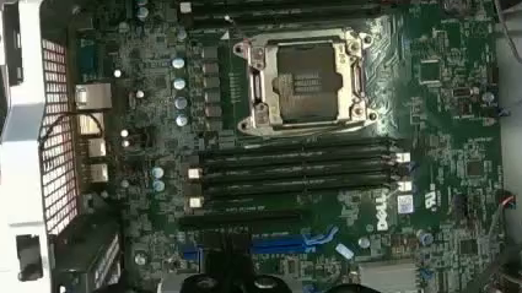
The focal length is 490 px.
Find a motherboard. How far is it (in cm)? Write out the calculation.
Position in the image: (303, 108)
Edges: (89, 145), (499, 127)
Size in pixels = sqrt((499 - 89)^2 + (145 - 127)^2) = 410 px
Actual size ≈ 30.0 cm
Depth = focal length * actual size / size in pixels = 490 * 30.0 / 410 = 35.9 cm
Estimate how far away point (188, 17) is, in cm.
33.7
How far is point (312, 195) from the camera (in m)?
0.355
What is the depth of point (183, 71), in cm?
35.2
